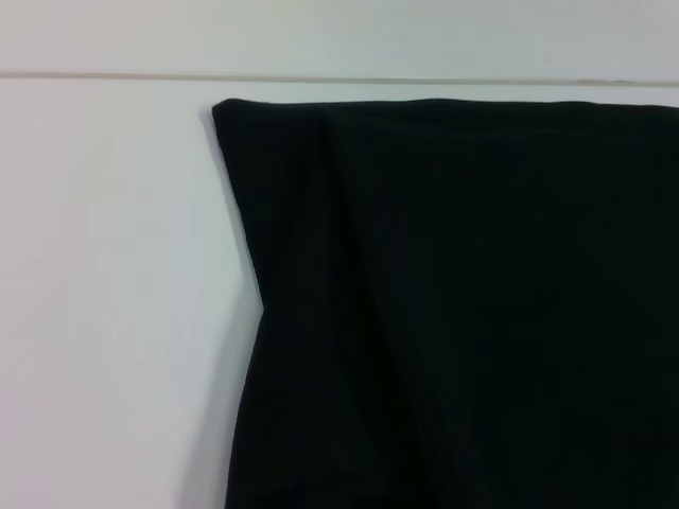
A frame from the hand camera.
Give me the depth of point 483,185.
It's roughly 31.6 cm from the lens.
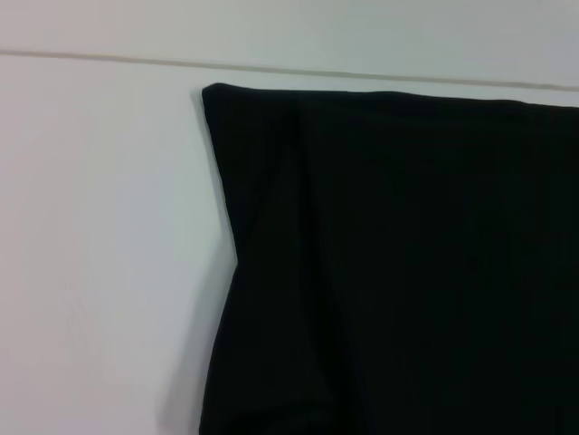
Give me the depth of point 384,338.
It's roughly 24.4 cm from the lens.
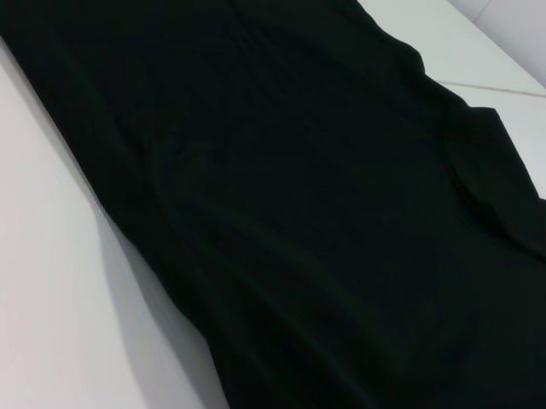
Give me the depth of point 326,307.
It's roughly 28.3 cm from the lens.
